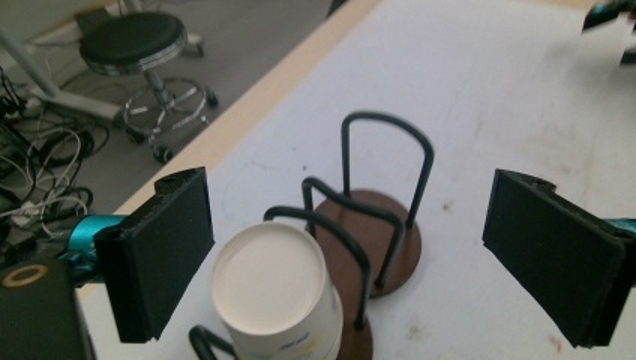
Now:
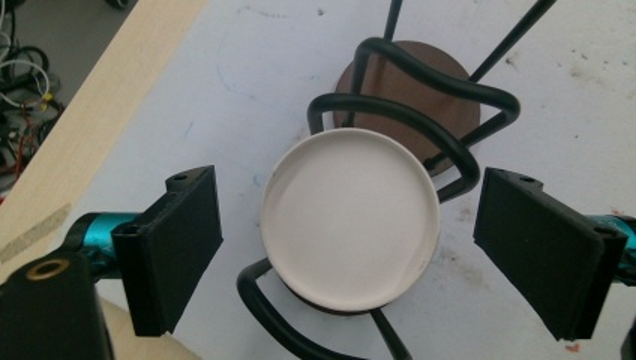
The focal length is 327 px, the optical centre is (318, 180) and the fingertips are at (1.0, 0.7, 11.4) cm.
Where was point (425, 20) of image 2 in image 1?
[381, 176]
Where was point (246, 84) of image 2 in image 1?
[241, 214]
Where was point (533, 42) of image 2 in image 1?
[465, 194]
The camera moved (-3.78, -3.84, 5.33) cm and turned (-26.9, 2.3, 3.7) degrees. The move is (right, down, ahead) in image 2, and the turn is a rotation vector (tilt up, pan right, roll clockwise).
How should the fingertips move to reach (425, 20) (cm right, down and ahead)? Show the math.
Match in image 1: (381, 176)
Lens distortion: small
With the camera's turn undone = (381, 176) rotated by (26.9, -2.3, -3.7) degrees = (369, 5)
Disparity in x = 369 - 425 = -56 px
Pixels from centre = 369 - 318 = 51 px
Depth = (focal length × move right - pixels from centre × move ahead) / disparity = (327 × (-3.78) - 51 × 5.33) / (-56) = (-1236.06 - 271.83) / (-56) = -1507.89 / (-56) = 26.9 cm
Right of the camera = (x - centre x) × depth / focal length = (425 - 318) × 26.9 / 327 = 8.8 cm
Down from the camera = (y - centre y) × depth / focal length = (20 - 180) × 26.9 / 327 = -13.2 cm
Offset = (right, down, depth) - fingertips = (8.8, -13.2, 26.9) - (1.0, 0.7, 11.4) = (7.8, -13.9, 15.5) cm
Would closing now pinch that exact spot? no
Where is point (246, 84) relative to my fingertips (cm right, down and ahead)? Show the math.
Match in image 1: (241, 214)
Lens distortion: small
With the camera's turn undone = (241, 214) rotated by (26.9, -2.3, -3.7) degrees = (219, 60)
Disparity in x = 219 - 246 = -27 px
Pixels from centre = 219 - 318 = -99 px
Depth = (focal length × move right - pixels from centre × move ahead) / disparity = (327 × (-3.78) - (-99) × 5.33) / (-27) = (-1236.06 - (-527.67)) / (-27) = -708.39 / (-27) = 26.2 cm
Right of the camera = (x - centre x) × depth / focal length = (246 - 318) × 26.2 / 327 = -5.8 cm
Down from the camera = (y - centre y) × depth / focal length = (84 - 180) × 26.2 / 327 = -7.7 cm
Offset = (right, down, depth) - fingertips = (-5.8, -7.7, 26.2) - (1.0, 0.7, 11.4) = (-6.8, -8.4, 14.8) cm
Would closing now pinch that exact spot? no
